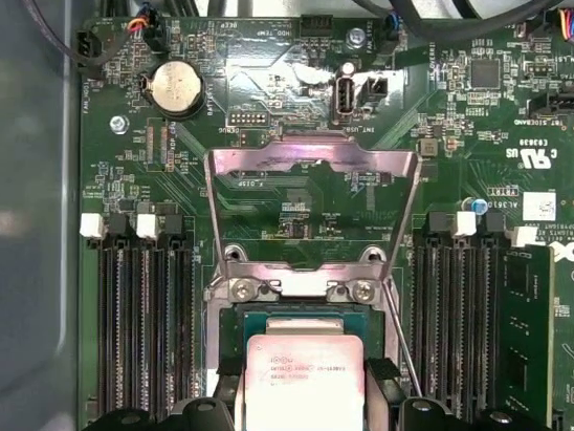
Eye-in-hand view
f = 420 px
**The load plate at column 309, row 168 is how far from the camera? Answer in meters.**
Looks like 0.168 m.

**The cpu at column 303, row 392 is how far from the camera? Answer in meters.**
Looks like 0.149 m.

**The surface at column 273, row 251 is how far from the camera? Answer in meters.**
Looks like 0.168 m.

**The surface at column 153, row 91 is how far from the camera? Answer in meters.**
Looks like 0.162 m.

**The socket at column 229, row 332 is how far from the camera? Answer in meters.**
Looks like 0.167 m.

**The surface at column 460, row 139 is how far from the camera? Answer in meters.**
Looks like 0.168 m.

**Can you tell how far the surface at column 296, row 87 is from the camera? Answer in meters.**
Its depth is about 0.168 m.

